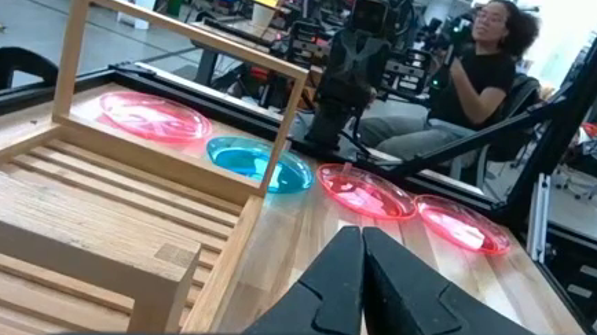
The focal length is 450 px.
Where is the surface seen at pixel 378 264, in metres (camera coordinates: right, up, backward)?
(0.015, -0.018, -0.083)

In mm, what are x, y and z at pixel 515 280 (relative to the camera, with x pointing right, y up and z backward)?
(292, -153, -581)

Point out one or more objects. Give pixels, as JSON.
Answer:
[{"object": "seated person", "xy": [484, 54]}]

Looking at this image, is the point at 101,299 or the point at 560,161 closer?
the point at 101,299

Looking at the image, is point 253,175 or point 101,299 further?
point 253,175

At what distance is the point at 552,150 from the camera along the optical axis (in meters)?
0.716

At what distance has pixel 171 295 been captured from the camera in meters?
0.189

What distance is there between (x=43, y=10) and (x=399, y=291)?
5415mm

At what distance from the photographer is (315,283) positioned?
7.4cm

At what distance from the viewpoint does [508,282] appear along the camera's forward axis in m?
0.571

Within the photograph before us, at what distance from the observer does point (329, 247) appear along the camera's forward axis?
0.091 metres

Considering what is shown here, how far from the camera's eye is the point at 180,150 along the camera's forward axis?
0.606 meters

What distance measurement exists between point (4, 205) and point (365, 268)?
0.178 metres

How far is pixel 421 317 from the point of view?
0.062 meters

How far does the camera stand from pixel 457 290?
6.9 cm

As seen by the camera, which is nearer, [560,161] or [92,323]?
[92,323]

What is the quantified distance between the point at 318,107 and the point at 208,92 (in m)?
0.218

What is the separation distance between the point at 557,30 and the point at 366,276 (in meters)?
4.693
